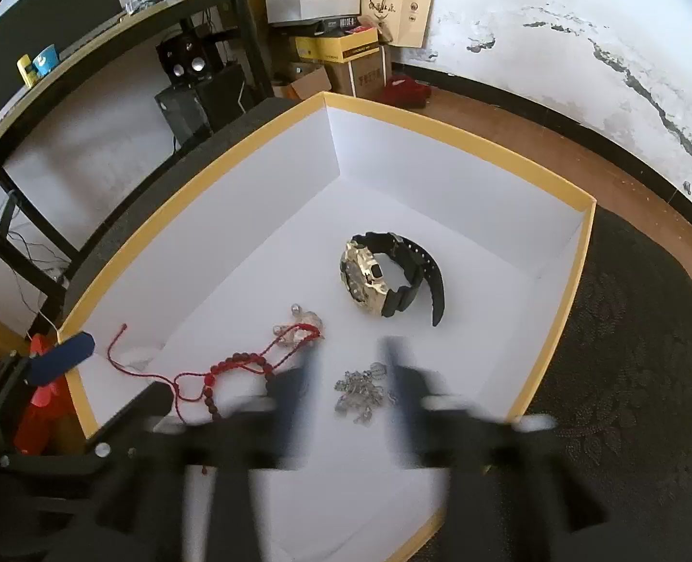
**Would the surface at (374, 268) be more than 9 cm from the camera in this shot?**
Yes

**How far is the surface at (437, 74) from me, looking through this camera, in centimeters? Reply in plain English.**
The surface at (437, 74) is at a depth of 120.4 cm.

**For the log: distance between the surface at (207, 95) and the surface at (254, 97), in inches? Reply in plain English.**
From the surface at (207, 95) to the surface at (254, 97) it is 7.8 in.

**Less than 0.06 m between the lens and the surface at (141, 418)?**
No

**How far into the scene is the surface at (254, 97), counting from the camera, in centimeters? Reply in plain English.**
Along the camera's viewing axis, the surface at (254, 97) is 88.8 cm out.

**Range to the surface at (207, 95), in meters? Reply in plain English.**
Relative to the camera, the surface at (207, 95) sits at a depth of 0.742 m.

